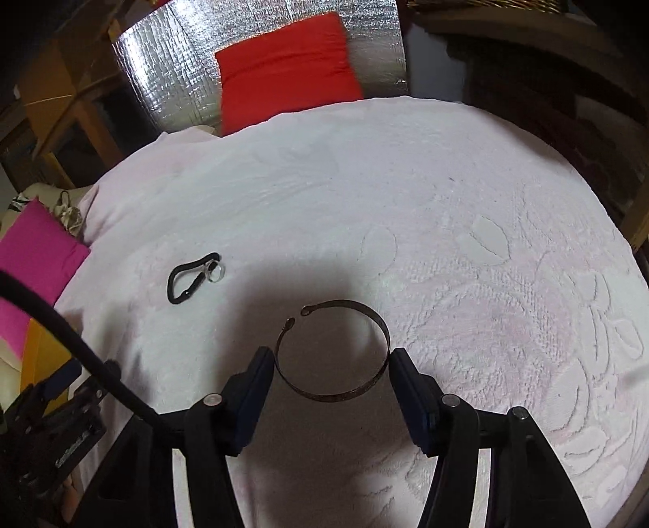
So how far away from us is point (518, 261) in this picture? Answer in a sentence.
It's about 15.4cm away.
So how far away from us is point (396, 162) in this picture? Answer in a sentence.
It's about 24.5cm away.
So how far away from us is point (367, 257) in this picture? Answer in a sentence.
It's about 18.2cm away.
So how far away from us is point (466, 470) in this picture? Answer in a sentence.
It's about 4.2cm away.
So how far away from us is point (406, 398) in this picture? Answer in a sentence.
It's about 8.6cm away.
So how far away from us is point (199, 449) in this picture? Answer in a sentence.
It's about 5.0cm away.
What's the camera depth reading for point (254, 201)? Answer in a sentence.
I'd say 25.1cm.
